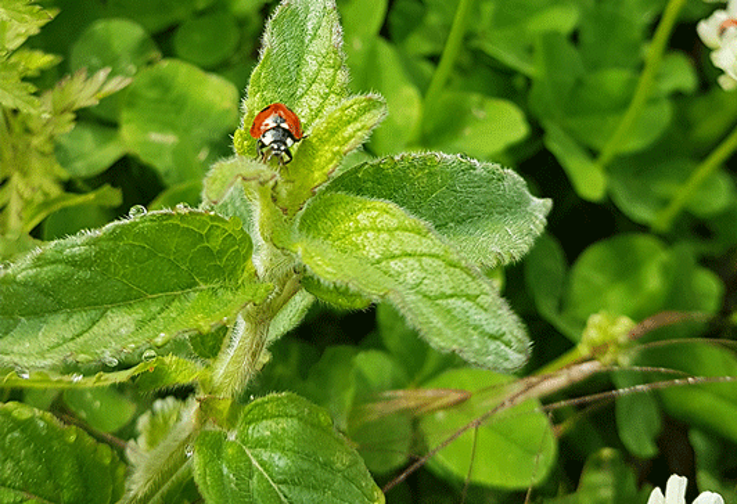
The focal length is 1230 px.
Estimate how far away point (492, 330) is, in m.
0.112
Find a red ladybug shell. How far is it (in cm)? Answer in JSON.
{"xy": [269, 122], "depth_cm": 12.6}
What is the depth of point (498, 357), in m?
0.111
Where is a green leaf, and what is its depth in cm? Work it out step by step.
Position in the image: (410, 276)
Edge pixels: (305, 209), (527, 353)
Size in pixels = sqrt((527 - 305)^2 + (353 - 209)^2) = 265 px
True size ≈ 2.5 cm
Distance = focal length * true size / size in pixels = 1230 * 2.5 / 265 = 11.6 cm
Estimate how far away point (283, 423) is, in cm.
12.8
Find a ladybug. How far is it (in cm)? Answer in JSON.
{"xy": [276, 132], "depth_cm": 12.5}
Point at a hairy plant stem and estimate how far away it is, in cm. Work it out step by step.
Position in the image: (256, 315)
Edge pixels: (232, 398), (270, 182)
Size in pixels = sqrt((270 - 232)^2 + (398 - 182)^2) = 219 px
True size ≈ 2.3 cm
Distance = focal length * true size / size in pixels = 1230 * 2.3 / 219 = 12.9 cm
